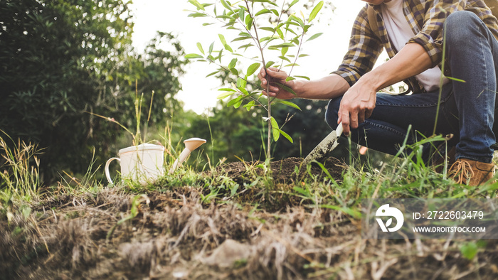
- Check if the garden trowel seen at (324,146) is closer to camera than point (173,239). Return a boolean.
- false
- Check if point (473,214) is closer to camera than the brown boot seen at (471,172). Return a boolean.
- true
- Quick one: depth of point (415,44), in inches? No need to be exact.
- 48 in.
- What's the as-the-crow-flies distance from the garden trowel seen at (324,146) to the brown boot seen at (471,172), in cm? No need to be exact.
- The distance is about 44 cm.
